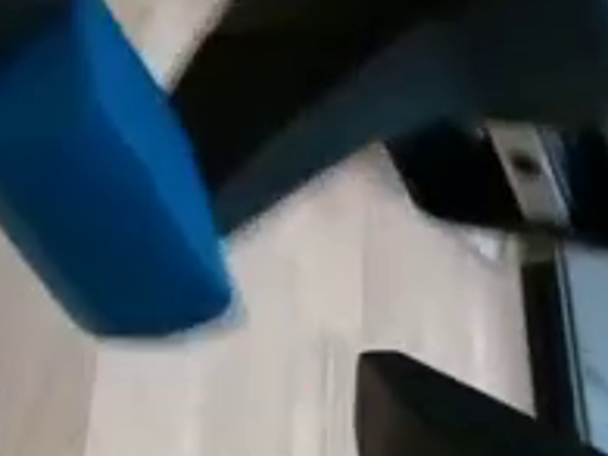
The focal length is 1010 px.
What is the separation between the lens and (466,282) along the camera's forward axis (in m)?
0.516

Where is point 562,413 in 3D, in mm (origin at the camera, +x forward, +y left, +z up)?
(535, -121, -91)

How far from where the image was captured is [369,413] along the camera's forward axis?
0.313 feet

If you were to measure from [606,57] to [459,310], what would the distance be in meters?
0.359

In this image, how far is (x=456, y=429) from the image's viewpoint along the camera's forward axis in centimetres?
9.1

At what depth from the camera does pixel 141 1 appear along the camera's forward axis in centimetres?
34.5

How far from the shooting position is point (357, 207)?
1.447ft

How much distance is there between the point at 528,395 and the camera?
21.28 inches

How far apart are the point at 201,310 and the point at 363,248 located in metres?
0.335

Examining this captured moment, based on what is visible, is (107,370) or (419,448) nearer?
(419,448)

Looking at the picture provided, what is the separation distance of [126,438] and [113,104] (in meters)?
0.199

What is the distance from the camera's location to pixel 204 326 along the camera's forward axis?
10.3 centimetres

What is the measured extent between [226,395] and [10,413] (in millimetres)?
93

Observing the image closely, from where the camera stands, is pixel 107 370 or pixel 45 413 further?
pixel 107 370

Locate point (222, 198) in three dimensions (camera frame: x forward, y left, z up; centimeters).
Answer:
(12.6, 1.0, 0.4)

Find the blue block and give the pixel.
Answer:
(85,210)

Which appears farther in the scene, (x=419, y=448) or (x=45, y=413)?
(x=45, y=413)

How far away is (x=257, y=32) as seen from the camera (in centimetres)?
15.5
